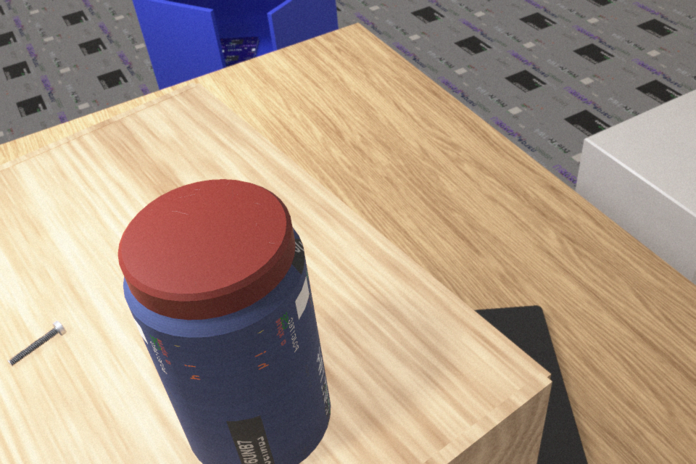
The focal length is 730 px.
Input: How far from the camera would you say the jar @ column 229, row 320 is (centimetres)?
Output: 28.5 cm
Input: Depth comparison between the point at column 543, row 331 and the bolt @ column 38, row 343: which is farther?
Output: The point at column 543, row 331
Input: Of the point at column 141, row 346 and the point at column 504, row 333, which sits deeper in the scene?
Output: The point at column 504, row 333
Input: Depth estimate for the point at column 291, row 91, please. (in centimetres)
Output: 173.3 cm
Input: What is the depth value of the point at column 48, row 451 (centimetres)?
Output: 39.1 cm
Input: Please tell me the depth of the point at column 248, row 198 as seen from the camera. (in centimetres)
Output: 31.2 cm
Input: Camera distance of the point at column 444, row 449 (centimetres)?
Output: 37.2 cm
